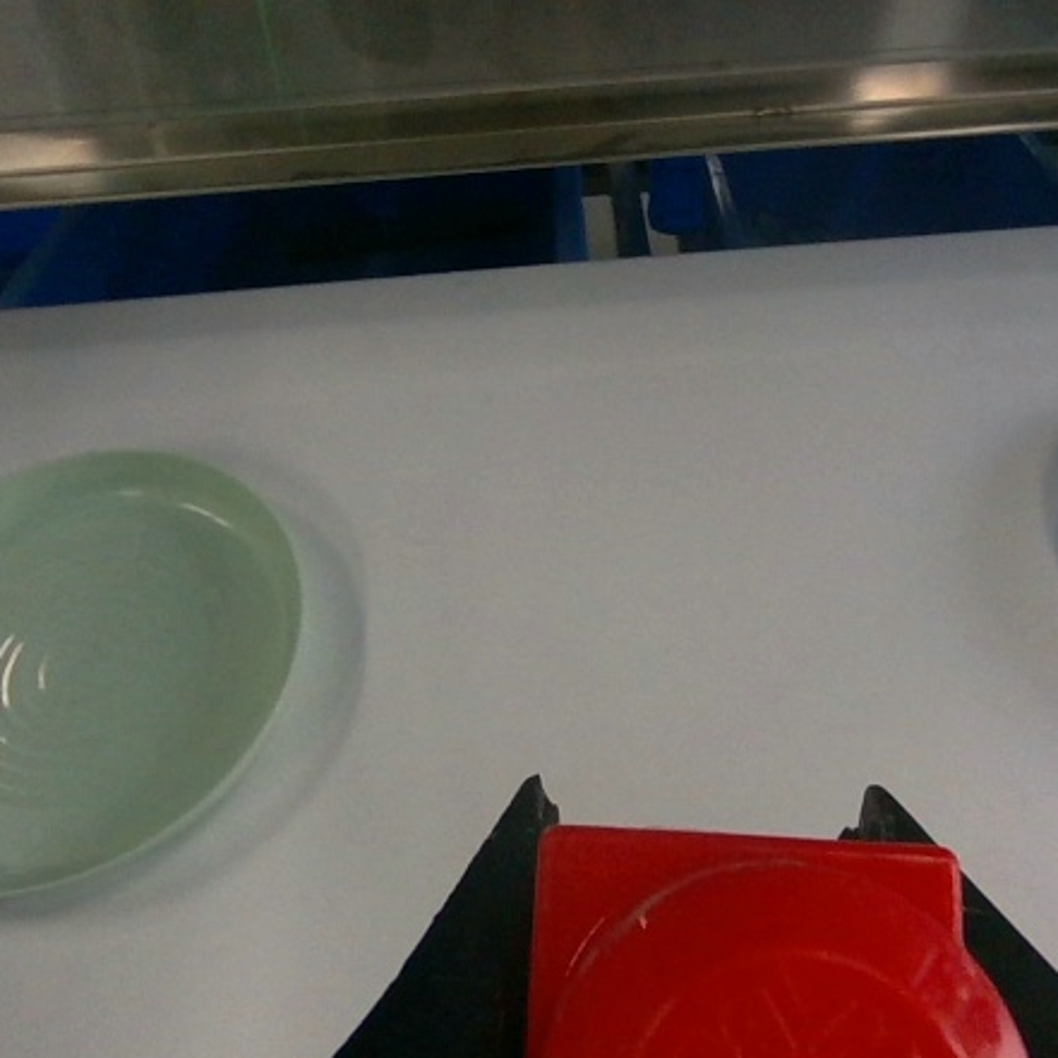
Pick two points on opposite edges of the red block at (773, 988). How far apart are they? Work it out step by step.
Real size ≈ 3.1 cm
Opposite edges: (529, 988), (996, 988)
Size in the image = 996 − 529 = 467 px
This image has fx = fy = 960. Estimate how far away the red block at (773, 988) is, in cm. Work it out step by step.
Depth = focal length × real size ÷ size in the image = 960 × 3.1 ÷ 467 = 6.4 cm
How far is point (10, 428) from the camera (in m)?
0.430
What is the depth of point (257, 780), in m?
0.338
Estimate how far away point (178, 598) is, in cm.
37.4
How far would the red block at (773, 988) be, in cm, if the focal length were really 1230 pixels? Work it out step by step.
Depth = focal length × real size ÷ size in the image = 1230 × 3.1 ÷ 467 = 8.2 cm
